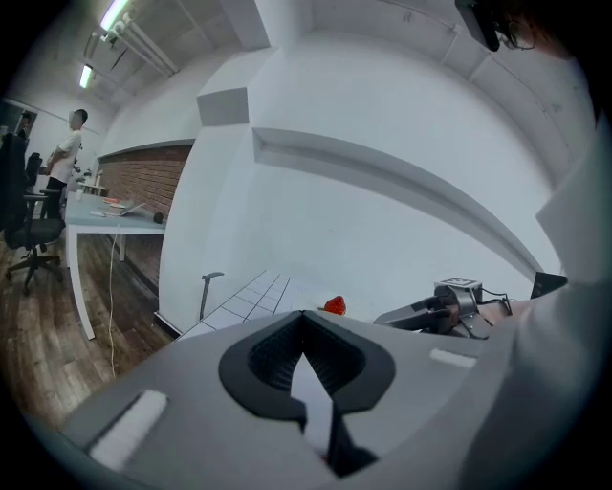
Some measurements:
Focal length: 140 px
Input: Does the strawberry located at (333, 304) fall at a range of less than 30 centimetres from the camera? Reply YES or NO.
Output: YES
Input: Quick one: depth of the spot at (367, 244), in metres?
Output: 0.741 metres
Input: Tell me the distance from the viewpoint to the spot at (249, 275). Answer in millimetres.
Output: 836 millimetres
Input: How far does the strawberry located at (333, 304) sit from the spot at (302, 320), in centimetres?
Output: 10.3 centimetres
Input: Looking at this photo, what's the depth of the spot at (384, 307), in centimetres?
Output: 73.3 centimetres
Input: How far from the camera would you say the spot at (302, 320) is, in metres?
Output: 0.102 metres
